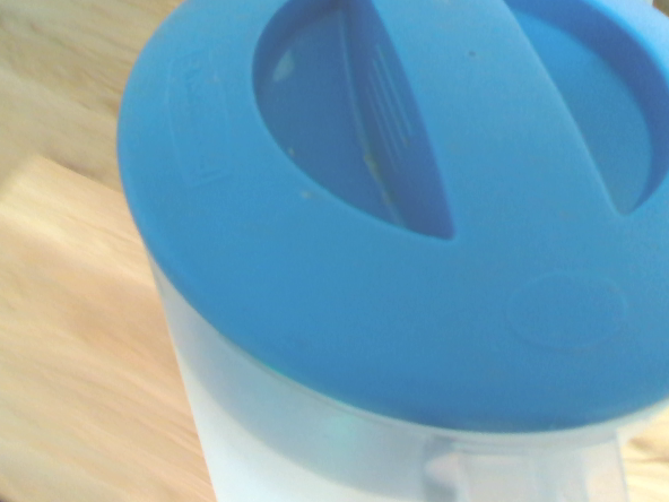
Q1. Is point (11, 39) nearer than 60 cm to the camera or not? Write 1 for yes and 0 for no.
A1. 1

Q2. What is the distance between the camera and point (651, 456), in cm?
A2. 43.0 cm

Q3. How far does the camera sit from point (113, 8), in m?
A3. 0.527 m

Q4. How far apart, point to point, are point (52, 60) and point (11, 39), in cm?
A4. 3.5 cm

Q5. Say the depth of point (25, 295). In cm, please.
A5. 43.5 cm

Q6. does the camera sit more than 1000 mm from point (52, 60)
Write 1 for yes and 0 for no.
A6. 0

